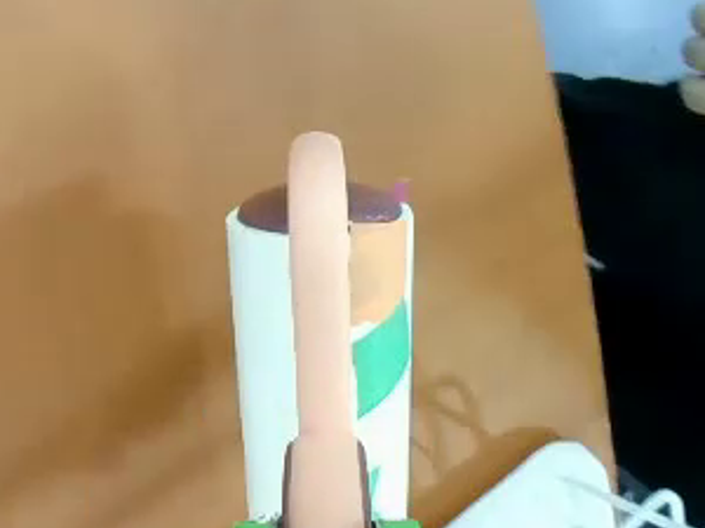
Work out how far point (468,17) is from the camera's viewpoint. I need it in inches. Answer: Around 11.9 in
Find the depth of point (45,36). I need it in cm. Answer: Around 22.0 cm
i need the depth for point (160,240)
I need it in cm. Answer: Around 25.0 cm
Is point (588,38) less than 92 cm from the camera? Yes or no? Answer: No
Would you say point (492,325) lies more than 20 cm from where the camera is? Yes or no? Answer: Yes
